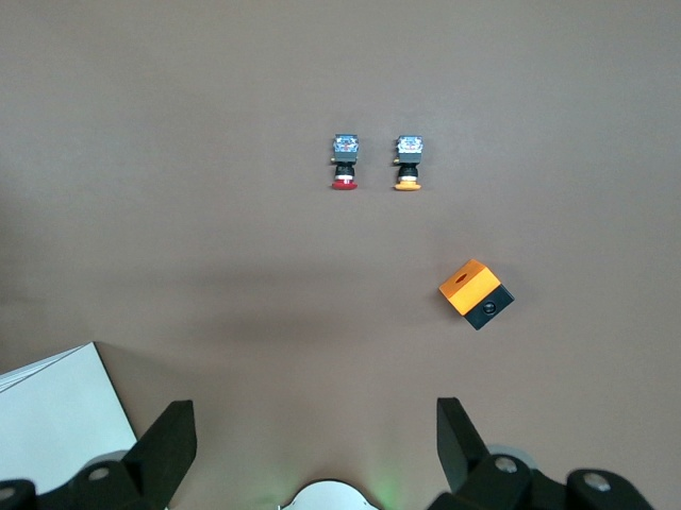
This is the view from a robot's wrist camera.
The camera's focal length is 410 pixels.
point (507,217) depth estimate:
25 in
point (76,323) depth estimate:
27 in
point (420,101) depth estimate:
24 in
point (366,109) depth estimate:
24 in
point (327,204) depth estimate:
25 in
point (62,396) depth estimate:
23 in
